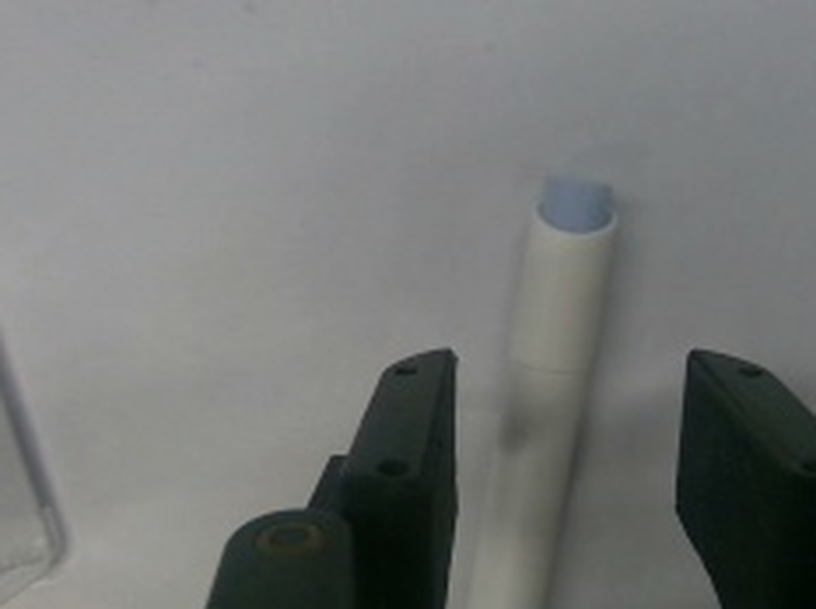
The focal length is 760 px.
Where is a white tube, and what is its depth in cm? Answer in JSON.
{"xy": [572, 232], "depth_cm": 11.1}
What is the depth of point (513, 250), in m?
0.123
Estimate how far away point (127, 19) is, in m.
0.123
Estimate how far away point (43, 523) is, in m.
0.143
